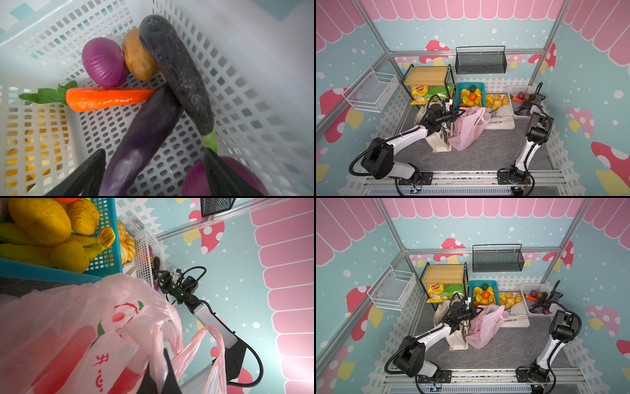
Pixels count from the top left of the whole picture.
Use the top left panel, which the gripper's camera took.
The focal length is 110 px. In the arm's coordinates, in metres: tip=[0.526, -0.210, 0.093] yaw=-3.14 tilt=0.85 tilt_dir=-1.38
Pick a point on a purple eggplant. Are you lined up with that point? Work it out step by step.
Purple eggplant: at (144, 132)
Going straight down, the gripper lands at: (162, 148)
Gap right in the image ≈ -0.016 m
Gap up in the image ≈ 0.020 m
Image right, in the arm's axes = (cos(yaw), sin(yaw)) = (cos(-3.14), sin(-3.14)) = (-1.000, -0.002)
Image up, in the arm's axes = (-sin(yaw), cos(yaw)) = (0.002, -1.000)
Move = gap right · image right + gap up · image up = -0.016 · (-1.000, -0.002) + 0.020 · (0.002, -1.000) = (0.016, -0.020) m
Goal = tip + move = (0.526, -0.210) + (0.016, -0.020) = (0.542, -0.230) m
Distance to move = √(0.016² + (-0.020)²) = 0.026 m
Lined up (within 0.02 m)? 0.026 ≥ 0.02, so no
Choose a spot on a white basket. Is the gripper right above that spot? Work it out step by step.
White basket: at (254, 81)
Going straight down, the gripper lands at: (162, 148)
Gap right in the image ≈ 0.077 m
Gap up in the image ≈ 0.049 m
Image right, in the arm's axes = (cos(yaw), sin(yaw)) = (cos(-3.14), sin(-3.14)) = (-1.000, -0.002)
Image up, in the arm's axes = (-sin(yaw), cos(yaw)) = (0.002, -1.000)
Move = gap right · image right + gap up · image up = 0.077 · (-1.000, -0.002) + 0.049 · (0.002, -1.000) = (-0.077, -0.049) m
Goal = tip + move = (0.526, -0.210) + (-0.077, -0.049) = (0.449, -0.259) m
Distance to move = √((-0.077)² + (-0.049)²) = 0.091 m
Lined up (within 0.02 m)? 0.091 ≥ 0.02, so no
